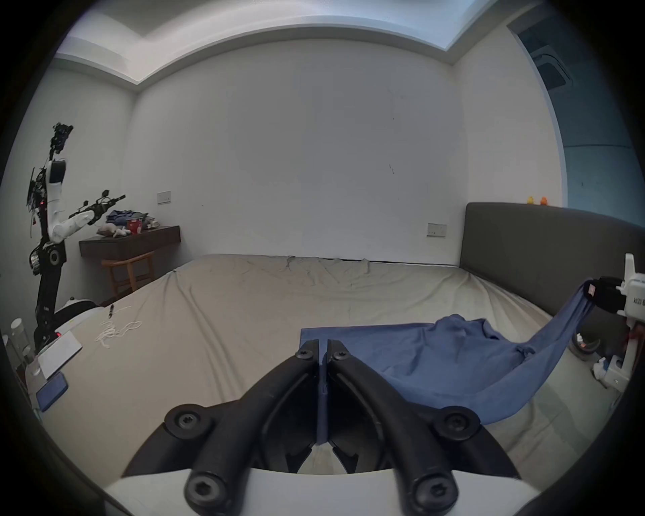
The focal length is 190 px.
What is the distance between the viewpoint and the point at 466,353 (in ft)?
1.195

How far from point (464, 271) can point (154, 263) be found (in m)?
2.363

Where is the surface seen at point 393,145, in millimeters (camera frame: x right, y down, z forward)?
(477, -772, 1096)

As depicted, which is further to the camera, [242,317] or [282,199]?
[282,199]

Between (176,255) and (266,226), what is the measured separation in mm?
893

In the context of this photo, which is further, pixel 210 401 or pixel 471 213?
pixel 471 213

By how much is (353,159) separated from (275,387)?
4.259ft

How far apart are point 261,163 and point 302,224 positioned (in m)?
0.510

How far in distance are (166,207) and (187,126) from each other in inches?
27.40

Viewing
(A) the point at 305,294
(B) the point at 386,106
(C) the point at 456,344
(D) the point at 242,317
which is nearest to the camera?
(C) the point at 456,344

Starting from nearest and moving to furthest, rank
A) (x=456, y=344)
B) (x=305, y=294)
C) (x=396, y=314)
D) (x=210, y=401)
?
(x=210, y=401) → (x=456, y=344) → (x=396, y=314) → (x=305, y=294)

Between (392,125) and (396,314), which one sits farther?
(392,125)

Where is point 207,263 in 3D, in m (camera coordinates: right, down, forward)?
(-0.727, 0.031, 1.072)

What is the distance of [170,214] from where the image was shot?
1.236 metres

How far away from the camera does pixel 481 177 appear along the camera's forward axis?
979 millimetres

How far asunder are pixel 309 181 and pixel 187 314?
3.347ft

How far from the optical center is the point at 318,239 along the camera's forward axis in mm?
1271

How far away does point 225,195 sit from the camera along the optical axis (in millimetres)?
1202

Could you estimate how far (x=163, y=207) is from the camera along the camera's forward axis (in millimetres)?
1216

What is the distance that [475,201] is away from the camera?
42.90 inches

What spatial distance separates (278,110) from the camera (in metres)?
1.047

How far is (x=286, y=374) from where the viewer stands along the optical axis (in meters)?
0.073

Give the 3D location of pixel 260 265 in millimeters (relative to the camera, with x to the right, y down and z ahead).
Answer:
(-368, 38, 1086)
